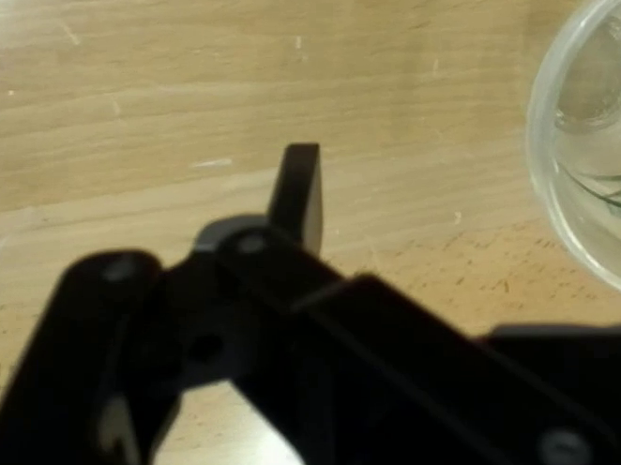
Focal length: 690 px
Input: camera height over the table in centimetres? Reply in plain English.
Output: The camera is 28.5 centimetres above the table.
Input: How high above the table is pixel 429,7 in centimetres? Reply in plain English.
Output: Relative to the table, the height of pixel 429,7 is 0.0 centimetres.
